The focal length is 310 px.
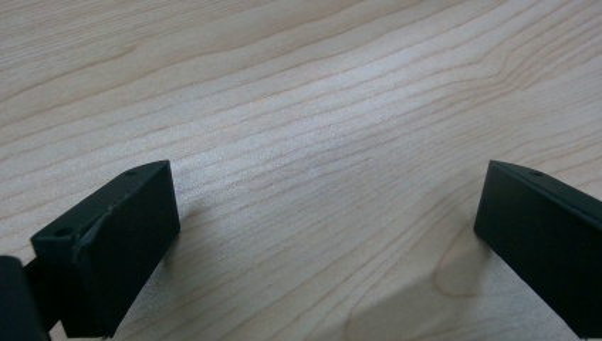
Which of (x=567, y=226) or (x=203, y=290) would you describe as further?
(x=203, y=290)

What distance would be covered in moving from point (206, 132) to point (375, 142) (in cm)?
6.0

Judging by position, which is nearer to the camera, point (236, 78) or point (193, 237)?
point (193, 237)

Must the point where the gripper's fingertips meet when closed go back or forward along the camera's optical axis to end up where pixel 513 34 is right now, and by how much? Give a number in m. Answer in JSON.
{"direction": "forward", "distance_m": 0.021}

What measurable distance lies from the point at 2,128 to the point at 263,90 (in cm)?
9.4

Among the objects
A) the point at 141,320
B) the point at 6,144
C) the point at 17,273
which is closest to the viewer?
the point at 17,273

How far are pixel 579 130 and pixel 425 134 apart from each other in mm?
59

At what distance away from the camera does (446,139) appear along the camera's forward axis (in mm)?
110

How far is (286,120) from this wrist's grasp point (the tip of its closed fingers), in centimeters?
2.6

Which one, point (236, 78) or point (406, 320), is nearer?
point (406, 320)

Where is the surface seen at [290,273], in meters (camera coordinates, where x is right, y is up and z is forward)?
(-0.003, -0.030, 0.091)

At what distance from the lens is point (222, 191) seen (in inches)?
3.98

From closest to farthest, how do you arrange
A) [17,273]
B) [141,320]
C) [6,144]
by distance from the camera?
[17,273] → [141,320] → [6,144]

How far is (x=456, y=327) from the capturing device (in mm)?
86

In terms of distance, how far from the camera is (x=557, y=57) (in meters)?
0.127

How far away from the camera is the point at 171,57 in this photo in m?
0.124

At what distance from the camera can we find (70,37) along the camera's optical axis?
0.127 m

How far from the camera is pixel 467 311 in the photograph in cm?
8.7

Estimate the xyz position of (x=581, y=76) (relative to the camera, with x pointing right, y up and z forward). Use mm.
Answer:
(113, 38, 124)

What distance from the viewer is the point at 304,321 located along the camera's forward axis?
0.086 meters

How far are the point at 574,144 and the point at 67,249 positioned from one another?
0.502ft

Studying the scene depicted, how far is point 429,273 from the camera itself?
0.301 ft

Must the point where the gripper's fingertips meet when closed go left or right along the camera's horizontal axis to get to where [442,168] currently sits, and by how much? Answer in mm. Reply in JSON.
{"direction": "right", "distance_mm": 39}

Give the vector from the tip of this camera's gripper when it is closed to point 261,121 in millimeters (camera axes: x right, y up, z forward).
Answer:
(-24, 20, 0)

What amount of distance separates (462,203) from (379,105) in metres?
0.045

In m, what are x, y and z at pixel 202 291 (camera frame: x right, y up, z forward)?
(-0.028, -0.035, 0.088)

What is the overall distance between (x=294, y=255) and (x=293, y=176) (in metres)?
0.026
